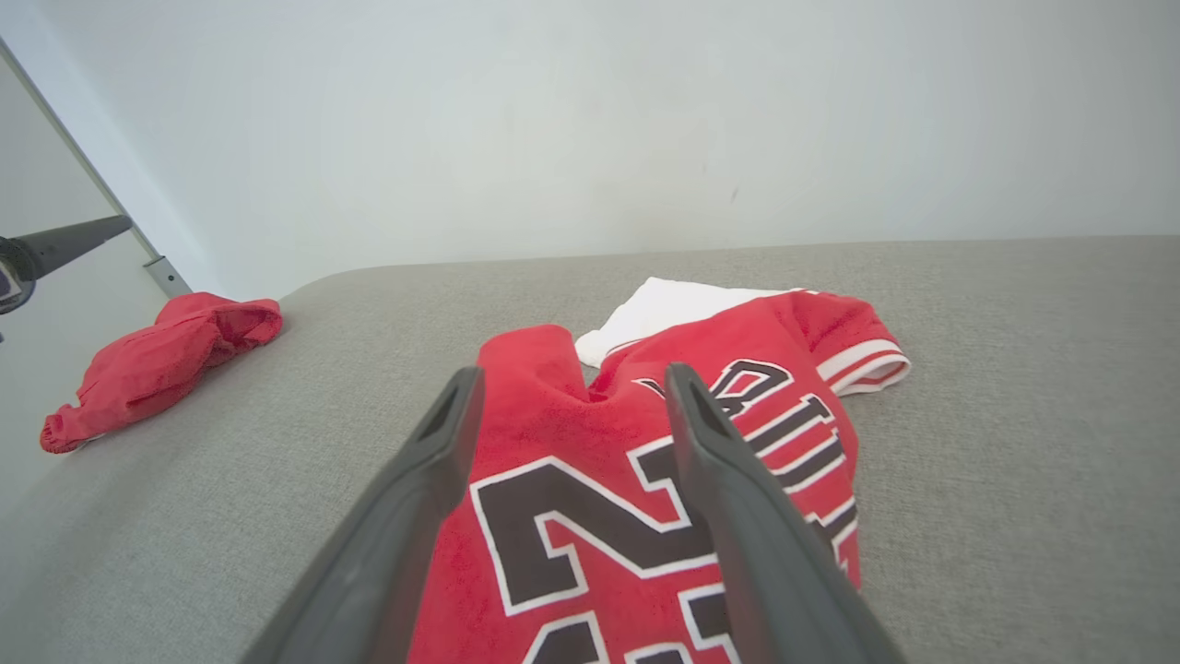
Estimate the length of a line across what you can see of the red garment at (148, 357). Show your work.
Actual span ≈ 8.1 cm
Edges: (132, 333), (177, 402)
Span in pixels = √((177 − 132)² + (402 − 333)²) = 82 px
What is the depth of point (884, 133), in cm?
46.1
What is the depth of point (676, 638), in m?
0.138
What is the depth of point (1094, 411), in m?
0.199
